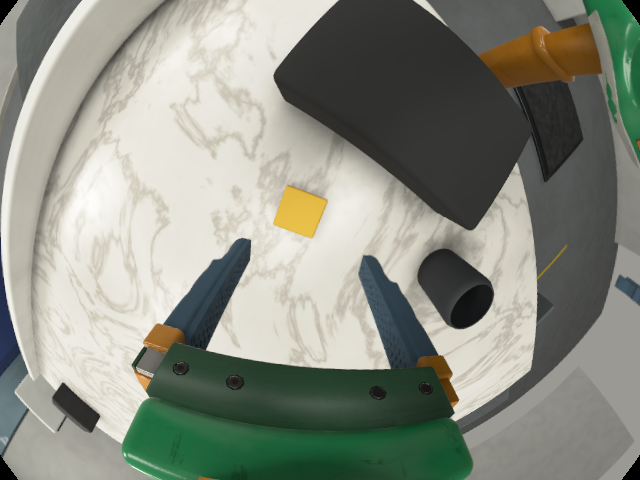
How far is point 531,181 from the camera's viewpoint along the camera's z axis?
3.651 ft

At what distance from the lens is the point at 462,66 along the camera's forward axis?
16.5 cm

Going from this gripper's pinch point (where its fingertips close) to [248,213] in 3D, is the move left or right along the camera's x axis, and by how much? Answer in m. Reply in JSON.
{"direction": "left", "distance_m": 0.091}

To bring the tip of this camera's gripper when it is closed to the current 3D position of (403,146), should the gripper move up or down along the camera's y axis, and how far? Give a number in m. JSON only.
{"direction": "up", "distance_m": 0.101}

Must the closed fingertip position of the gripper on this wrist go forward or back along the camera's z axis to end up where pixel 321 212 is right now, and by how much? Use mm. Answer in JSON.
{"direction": "forward", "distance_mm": 146}

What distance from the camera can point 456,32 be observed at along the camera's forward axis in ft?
2.572

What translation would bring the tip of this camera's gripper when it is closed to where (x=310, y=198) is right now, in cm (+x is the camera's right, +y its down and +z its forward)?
(-0.3, -6.8, 13.9)

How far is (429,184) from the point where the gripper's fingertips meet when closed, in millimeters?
147

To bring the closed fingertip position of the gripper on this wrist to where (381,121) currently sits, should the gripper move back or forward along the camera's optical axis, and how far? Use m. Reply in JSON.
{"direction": "forward", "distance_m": 0.022}

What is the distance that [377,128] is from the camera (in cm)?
19.2

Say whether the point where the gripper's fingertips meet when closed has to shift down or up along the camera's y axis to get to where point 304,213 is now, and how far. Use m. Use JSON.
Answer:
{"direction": "up", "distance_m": 0.049}

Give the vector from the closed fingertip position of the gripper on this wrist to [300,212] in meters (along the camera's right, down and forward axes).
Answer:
(-0.016, -0.050, 0.145)

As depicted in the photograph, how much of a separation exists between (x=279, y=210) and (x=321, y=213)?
5.7 cm

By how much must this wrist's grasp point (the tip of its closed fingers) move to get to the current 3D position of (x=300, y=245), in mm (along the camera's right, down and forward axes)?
(-18, -5, 171)

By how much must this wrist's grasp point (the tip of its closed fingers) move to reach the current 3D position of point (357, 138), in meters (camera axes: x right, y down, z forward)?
(0.049, -0.117, 0.054)

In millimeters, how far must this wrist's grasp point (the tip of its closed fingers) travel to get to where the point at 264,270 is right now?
202

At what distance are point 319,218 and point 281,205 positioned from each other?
5.5cm

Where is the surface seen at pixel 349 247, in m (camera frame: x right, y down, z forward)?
(0.044, 0.011, 0.342)

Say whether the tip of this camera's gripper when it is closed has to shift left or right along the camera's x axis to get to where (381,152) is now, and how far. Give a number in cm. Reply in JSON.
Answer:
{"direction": "right", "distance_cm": 7.0}

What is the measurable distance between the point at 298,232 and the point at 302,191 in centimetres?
5.8
